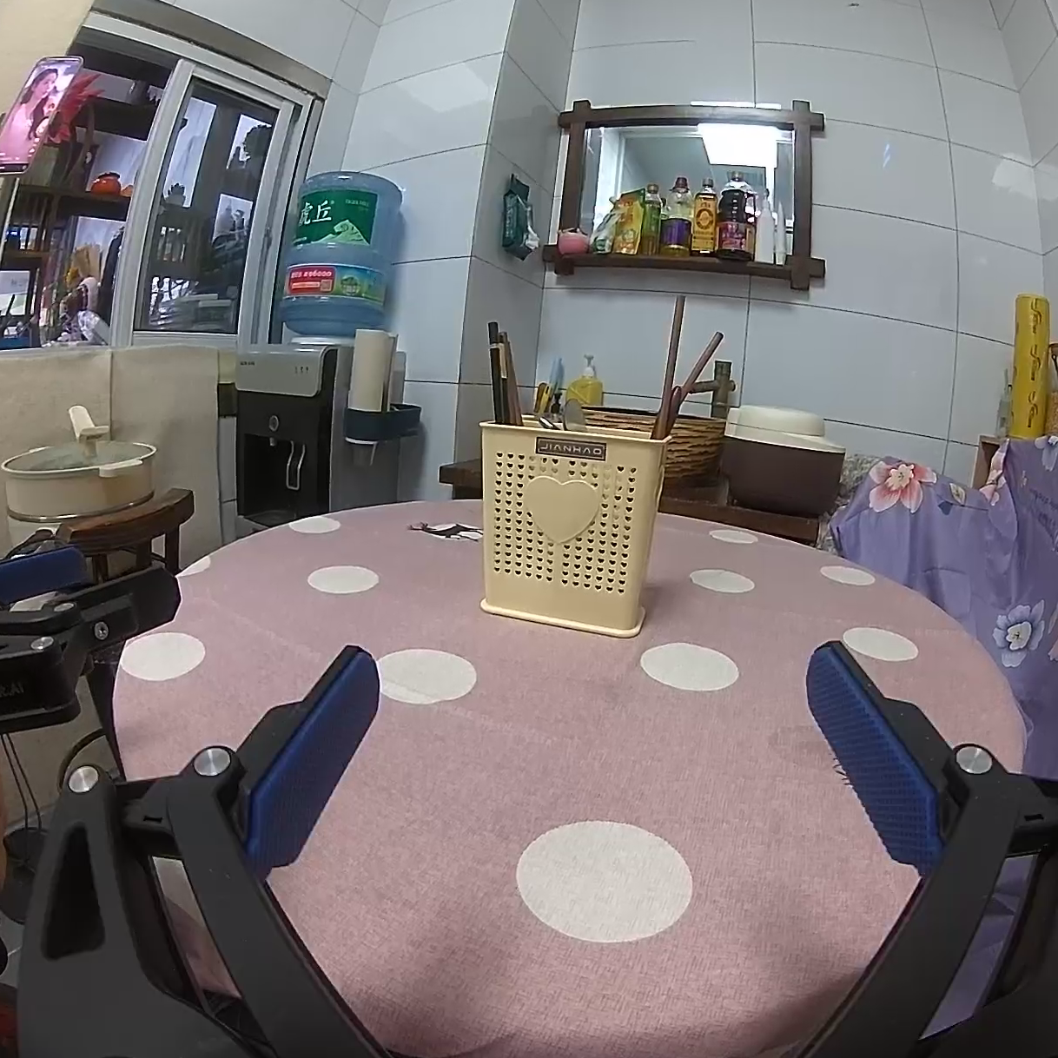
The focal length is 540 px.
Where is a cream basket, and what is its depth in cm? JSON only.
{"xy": [570, 505], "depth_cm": 39.4}
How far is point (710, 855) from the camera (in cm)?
19.0
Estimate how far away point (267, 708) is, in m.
0.251
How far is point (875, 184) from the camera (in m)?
1.132
